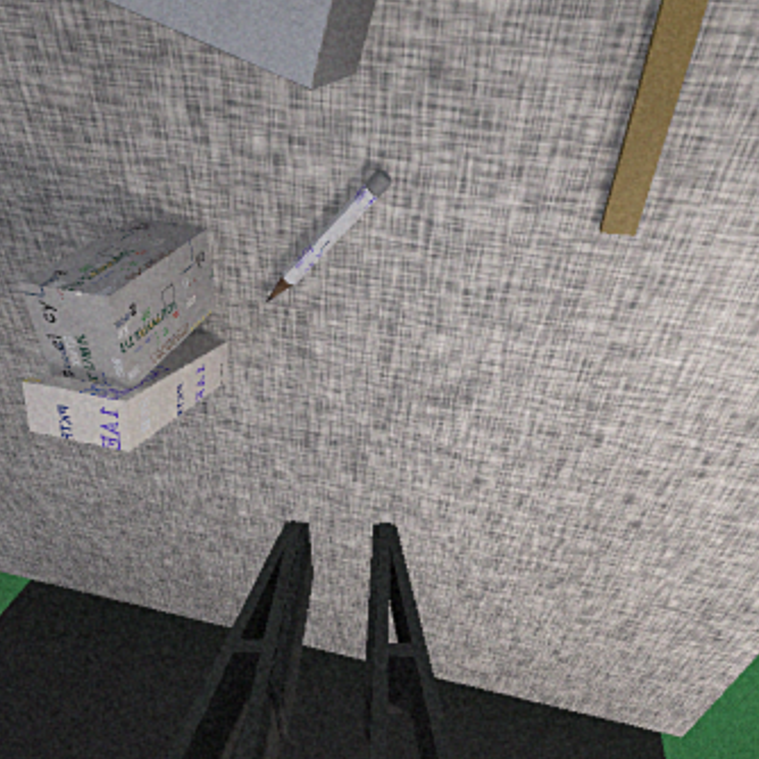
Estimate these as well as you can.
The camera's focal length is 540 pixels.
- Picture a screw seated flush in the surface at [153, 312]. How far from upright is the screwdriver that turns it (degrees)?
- 90 deg.
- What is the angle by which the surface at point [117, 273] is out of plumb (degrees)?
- 0 deg.
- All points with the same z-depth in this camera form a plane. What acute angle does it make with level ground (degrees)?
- 35 deg.
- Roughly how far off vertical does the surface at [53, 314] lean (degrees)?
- 90 deg.
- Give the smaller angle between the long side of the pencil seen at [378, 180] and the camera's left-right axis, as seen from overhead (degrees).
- 46 deg.
